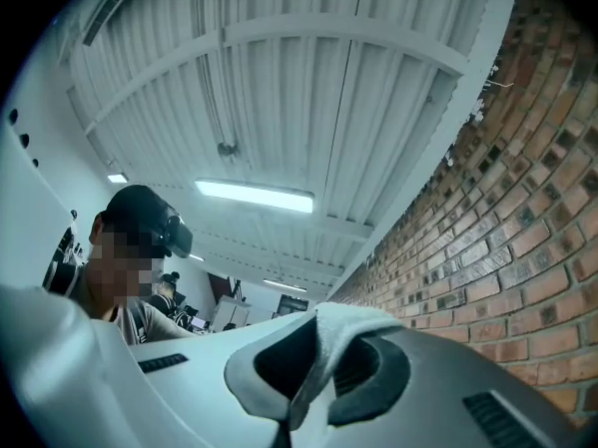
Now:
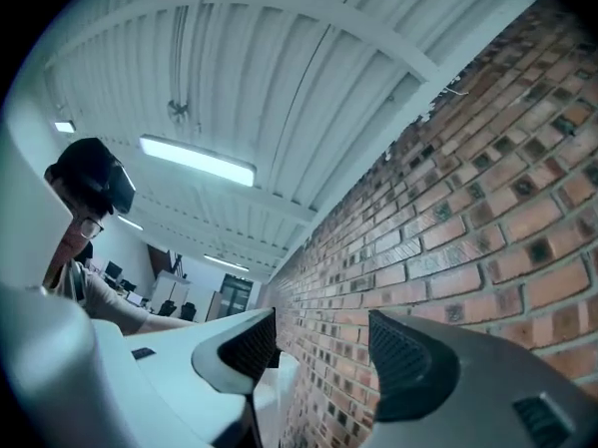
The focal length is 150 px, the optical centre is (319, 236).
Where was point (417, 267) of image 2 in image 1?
[511, 276]
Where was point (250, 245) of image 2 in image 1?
[306, 267]
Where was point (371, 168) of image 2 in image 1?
[433, 175]
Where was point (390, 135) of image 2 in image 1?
[444, 138]
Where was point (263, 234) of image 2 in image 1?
[319, 255]
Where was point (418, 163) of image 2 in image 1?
[488, 166]
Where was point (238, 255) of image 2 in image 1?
[294, 277]
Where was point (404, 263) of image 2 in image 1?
[497, 274]
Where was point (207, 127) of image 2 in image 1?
[257, 162]
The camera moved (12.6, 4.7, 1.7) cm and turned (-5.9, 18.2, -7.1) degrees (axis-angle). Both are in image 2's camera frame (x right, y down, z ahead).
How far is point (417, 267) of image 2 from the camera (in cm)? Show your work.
Same point in image 1: (511, 276)
Lens distortion: too large to triangulate
Depth by eye ≈ 34.5 cm
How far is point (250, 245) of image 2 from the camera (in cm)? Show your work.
Same point in image 1: (306, 267)
Lens distortion: small
With the camera's turn undone = (306, 267) rotated by (5.9, -18.2, 7.1) degrees = (252, 248)
Shift in y = 248 - 245 = 3 px, too small to triangulate
Depth by eye ≈ 293.4 cm
